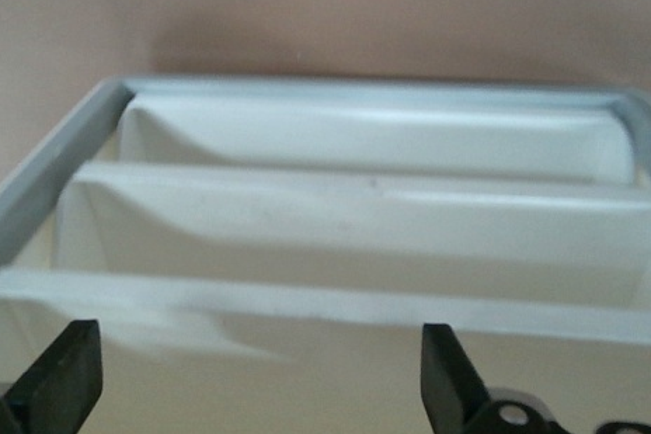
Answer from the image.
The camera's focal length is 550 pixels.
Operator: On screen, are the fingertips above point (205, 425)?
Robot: yes
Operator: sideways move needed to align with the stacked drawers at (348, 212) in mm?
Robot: right: 32
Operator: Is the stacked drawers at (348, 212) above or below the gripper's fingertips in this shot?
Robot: above
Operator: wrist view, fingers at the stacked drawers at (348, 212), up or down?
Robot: up
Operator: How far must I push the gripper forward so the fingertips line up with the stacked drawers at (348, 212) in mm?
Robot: 65
